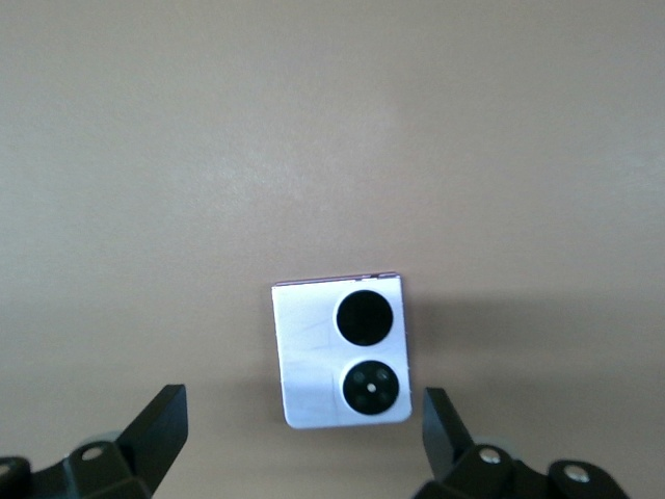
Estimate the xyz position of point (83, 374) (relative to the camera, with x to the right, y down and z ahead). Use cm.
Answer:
(-16.2, 8.0, 25.6)

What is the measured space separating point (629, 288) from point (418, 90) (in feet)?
0.568

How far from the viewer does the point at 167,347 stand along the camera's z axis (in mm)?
253

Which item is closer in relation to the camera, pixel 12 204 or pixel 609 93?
pixel 609 93

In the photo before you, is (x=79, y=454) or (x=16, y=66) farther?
(x=16, y=66)

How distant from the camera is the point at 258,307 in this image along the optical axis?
24.9 cm

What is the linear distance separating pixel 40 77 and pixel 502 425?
36.3 cm

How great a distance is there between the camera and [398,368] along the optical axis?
0.728 ft

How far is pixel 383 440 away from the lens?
24.7cm

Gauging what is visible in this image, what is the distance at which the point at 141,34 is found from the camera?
0.823 ft

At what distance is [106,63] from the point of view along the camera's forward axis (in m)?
0.252

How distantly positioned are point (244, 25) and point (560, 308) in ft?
0.850

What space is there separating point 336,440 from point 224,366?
0.083 m

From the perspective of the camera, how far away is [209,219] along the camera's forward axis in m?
0.250

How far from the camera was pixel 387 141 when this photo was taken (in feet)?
0.799

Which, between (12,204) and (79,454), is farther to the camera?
(12,204)

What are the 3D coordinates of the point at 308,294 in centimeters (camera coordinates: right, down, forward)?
(-1.5, 2.4, 22.3)

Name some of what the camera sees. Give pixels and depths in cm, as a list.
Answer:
- lilac-white flip phone (340, 350): 22.3 cm
